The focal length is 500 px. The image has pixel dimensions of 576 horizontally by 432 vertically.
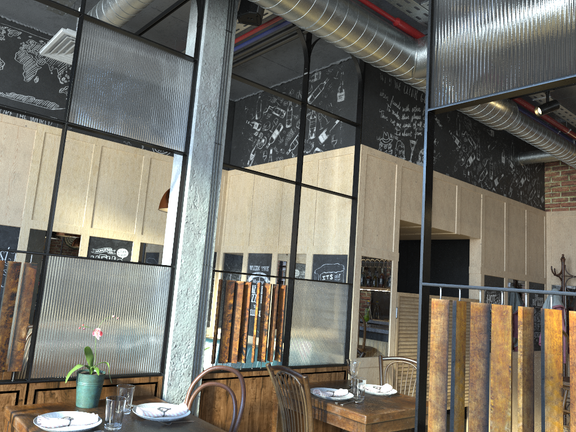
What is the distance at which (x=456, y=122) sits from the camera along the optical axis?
5071mm

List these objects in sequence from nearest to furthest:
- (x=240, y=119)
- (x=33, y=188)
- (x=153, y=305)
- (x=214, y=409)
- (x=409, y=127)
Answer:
(x=153, y=305) → (x=214, y=409) → (x=33, y=188) → (x=409, y=127) → (x=240, y=119)

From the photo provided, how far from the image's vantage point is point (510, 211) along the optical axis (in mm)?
5754

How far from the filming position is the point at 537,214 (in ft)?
20.5

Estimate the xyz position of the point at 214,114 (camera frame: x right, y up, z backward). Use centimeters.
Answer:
(-45, 62, -300)

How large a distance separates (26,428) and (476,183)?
464cm

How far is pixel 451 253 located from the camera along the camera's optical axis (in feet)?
21.6

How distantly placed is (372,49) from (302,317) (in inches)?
72.9

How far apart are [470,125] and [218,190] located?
3321 millimetres

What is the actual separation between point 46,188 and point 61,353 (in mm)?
2051

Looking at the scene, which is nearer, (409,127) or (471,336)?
(471,336)

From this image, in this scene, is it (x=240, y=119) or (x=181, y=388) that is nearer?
(x=181, y=388)

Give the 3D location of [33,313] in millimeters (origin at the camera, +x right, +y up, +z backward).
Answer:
(-2054, -793, -3866)

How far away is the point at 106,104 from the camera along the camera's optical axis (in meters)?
2.59

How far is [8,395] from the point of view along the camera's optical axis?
218cm

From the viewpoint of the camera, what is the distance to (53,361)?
235 cm

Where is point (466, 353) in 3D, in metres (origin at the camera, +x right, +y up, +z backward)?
(1.68, -1.30, -4.93)

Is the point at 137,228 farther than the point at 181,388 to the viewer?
Yes

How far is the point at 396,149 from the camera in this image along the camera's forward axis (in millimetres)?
4355

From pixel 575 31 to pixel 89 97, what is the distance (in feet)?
7.00

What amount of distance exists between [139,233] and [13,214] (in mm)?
1109

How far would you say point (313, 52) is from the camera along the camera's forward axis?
4.20 meters

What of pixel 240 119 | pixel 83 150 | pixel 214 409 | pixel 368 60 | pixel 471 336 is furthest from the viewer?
pixel 240 119
